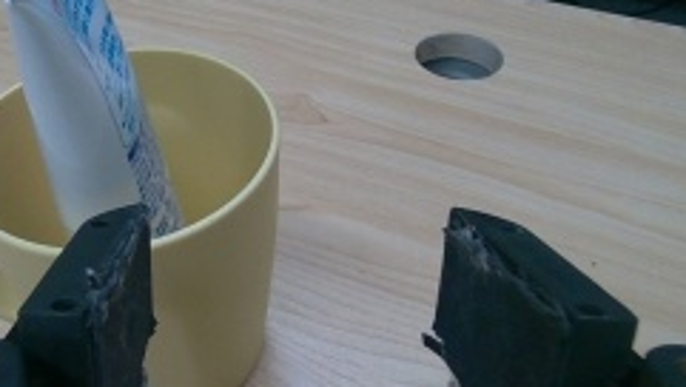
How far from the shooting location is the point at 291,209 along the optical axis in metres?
0.282

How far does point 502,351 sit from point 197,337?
0.104 meters

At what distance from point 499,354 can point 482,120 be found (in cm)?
26.0

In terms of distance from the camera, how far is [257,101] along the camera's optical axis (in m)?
0.176

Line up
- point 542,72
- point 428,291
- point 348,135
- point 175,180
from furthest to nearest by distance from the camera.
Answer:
1. point 542,72
2. point 348,135
3. point 428,291
4. point 175,180

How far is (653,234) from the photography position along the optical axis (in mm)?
284

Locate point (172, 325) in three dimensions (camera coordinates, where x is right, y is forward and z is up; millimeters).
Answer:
(-45, 158, -35)

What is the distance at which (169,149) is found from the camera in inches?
8.25

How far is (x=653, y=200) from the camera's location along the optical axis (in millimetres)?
300

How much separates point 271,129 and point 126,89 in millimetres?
40

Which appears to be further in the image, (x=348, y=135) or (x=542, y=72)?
(x=542, y=72)

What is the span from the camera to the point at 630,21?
416 millimetres

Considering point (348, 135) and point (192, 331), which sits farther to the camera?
point (348, 135)

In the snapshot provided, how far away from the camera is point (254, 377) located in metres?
0.220

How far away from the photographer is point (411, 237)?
0.898 ft

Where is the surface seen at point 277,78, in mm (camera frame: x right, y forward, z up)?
(-39, 358, 66)

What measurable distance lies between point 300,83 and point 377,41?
0.210 feet

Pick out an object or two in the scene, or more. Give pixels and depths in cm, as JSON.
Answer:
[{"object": "yellow mug", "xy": [172, 243], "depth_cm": 13.5}, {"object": "white toothpaste tube", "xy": [78, 78], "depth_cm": 11.7}]
